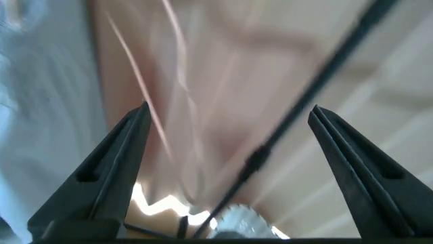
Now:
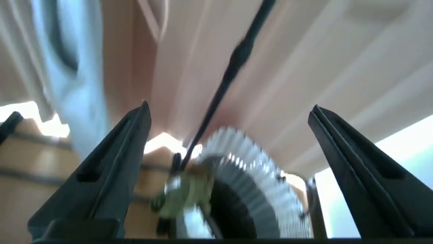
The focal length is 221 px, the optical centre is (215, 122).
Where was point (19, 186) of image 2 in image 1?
out of view
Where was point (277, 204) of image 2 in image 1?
out of view
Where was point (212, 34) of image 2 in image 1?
[232, 112]
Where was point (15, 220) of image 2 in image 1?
out of view
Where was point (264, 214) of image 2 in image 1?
out of view
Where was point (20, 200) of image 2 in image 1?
out of view
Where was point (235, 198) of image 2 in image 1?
out of view
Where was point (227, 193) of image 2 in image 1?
out of view
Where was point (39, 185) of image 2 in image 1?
out of view
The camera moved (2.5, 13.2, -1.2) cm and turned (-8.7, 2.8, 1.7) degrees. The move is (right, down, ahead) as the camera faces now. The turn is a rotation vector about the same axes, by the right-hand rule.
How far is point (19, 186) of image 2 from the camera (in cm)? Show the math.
Match in image 1: out of view, so can't triangulate
Depth by eye ≈ 77.1 cm
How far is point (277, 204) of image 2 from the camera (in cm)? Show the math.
Match in image 1: out of view, so can't triangulate
Depth by eye ≈ 75.2 cm
